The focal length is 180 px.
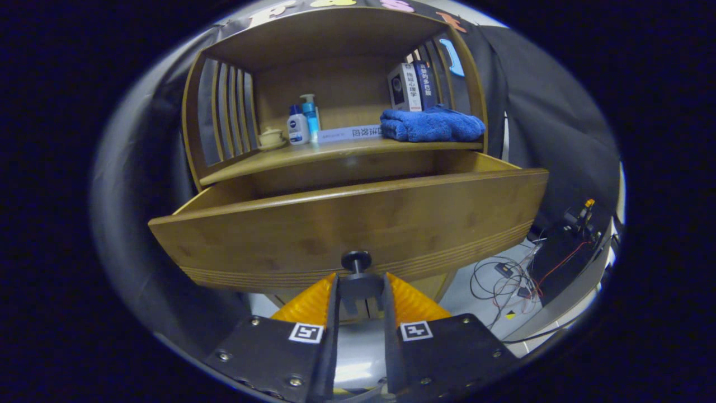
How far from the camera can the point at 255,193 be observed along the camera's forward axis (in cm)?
40.8

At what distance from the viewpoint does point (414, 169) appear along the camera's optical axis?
1.492 feet

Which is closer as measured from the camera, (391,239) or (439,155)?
(391,239)

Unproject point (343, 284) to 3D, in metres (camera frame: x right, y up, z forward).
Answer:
(-0.014, -0.063, 0.121)

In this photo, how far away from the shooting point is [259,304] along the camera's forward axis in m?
0.761

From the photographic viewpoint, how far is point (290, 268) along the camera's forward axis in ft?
0.493

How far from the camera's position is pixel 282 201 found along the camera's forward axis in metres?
0.125

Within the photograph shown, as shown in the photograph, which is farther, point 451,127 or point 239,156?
point 239,156

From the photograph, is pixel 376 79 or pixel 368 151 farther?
pixel 376 79

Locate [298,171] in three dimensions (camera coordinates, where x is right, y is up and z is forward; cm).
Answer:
(-15.5, 10.3, 41.7)

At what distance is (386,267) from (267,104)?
63.6cm

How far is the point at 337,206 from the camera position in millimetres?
129

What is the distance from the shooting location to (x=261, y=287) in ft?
0.512

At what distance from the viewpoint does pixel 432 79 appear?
0.326 meters

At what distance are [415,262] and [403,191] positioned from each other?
0.080m

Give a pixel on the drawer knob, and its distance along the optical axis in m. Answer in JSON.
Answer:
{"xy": [356, 262], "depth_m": 0.144}

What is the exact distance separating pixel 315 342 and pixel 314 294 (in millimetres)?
54

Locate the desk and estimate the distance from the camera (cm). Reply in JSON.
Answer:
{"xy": [335, 152], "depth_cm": 25.2}

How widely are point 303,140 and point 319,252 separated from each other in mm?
423
